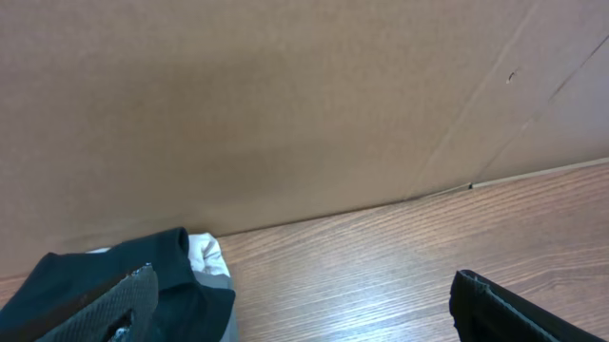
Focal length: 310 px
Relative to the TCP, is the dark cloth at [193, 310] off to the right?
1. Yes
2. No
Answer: 2
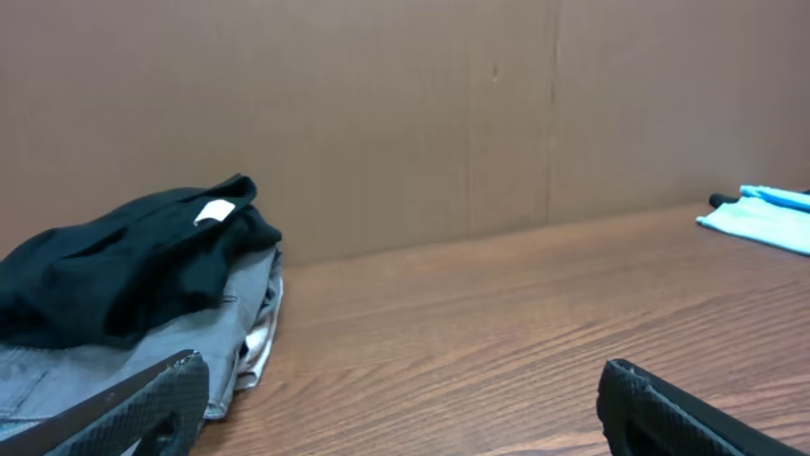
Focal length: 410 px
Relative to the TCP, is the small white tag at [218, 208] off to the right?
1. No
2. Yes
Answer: 1
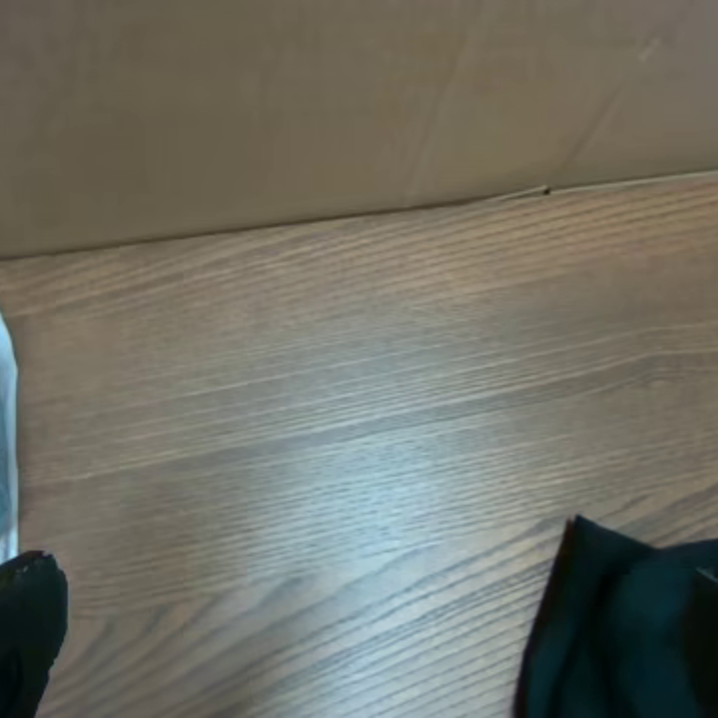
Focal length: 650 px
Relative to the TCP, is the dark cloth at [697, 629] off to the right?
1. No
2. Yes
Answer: 2
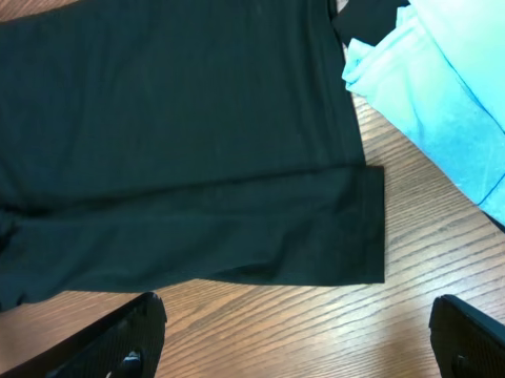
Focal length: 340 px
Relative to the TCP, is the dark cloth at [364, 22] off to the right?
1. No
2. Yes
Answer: 2
